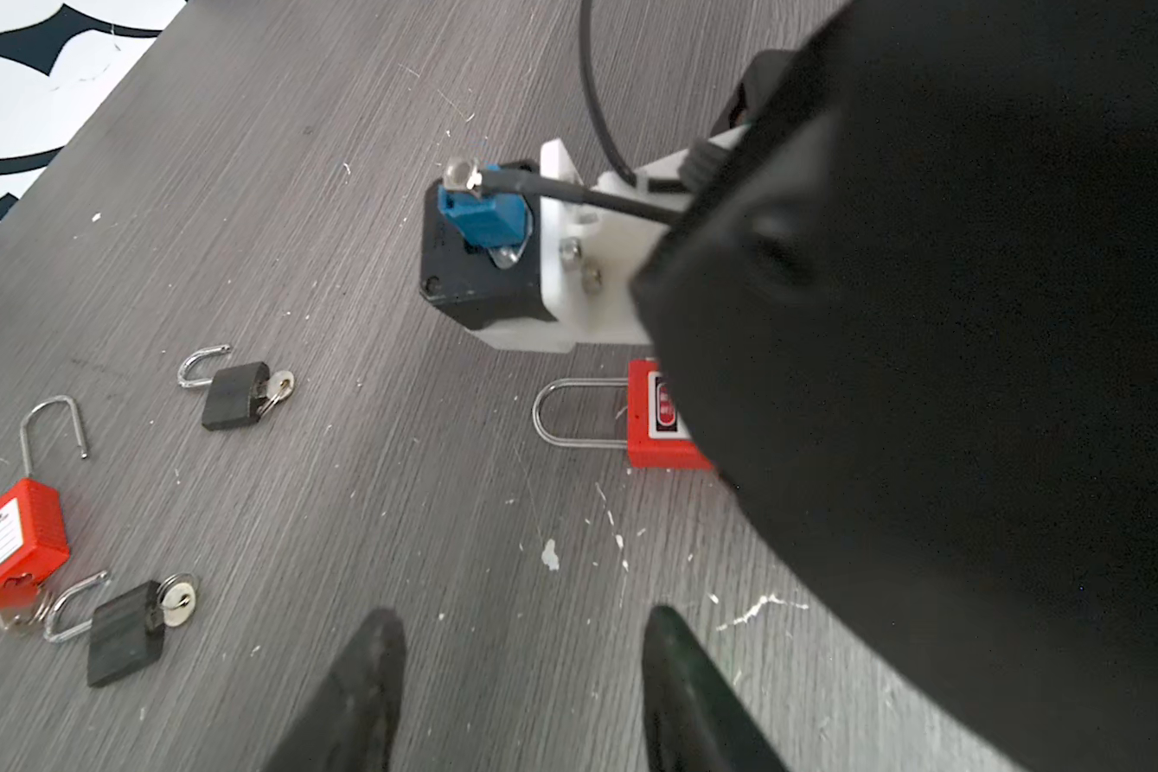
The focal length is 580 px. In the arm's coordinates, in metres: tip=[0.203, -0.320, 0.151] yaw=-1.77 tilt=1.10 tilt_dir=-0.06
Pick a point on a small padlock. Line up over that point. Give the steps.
Small padlock: at (13, 542)
Spot straight below the gripper: (620, 702)
Offset right in the image ≈ -0.286 m
Offset up in the image ≈ 0.068 m
Image right, in the arm's axes = (cos(yaw), sin(yaw)) = (cos(-1.77), sin(-1.77)) = (-0.198, -0.980)
Image up, in the arm's axes = (-sin(yaw), cos(yaw)) = (0.980, -0.198)
Move = offset right × image right + offset up × image up = -0.286 × (-0.198, -0.980) + 0.068 × (0.980, -0.198) = (0.123, 0.267) m
Goal = tip + move = (0.203, -0.320) + (0.123, 0.267) = (0.326, -0.053) m
Length of the move = √(0.123² + 0.267²) = 0.294 m
Lined up before moving (within 0.02 m)? 0.294 ≥ 0.02, so no
